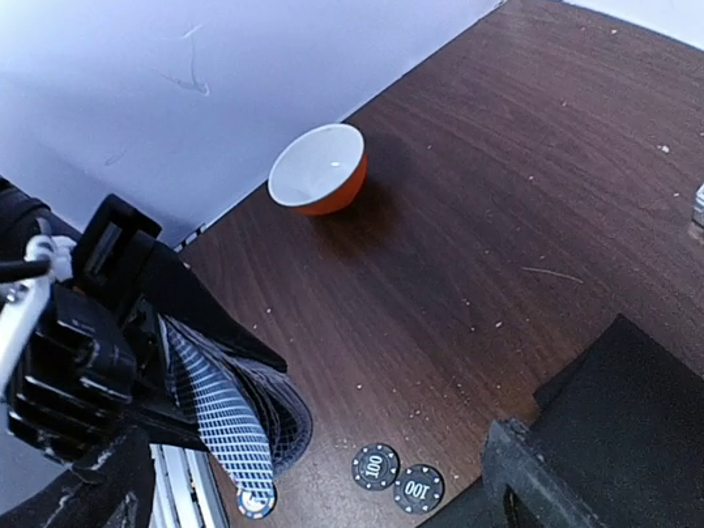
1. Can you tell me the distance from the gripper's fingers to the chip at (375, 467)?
25.6 centimetres
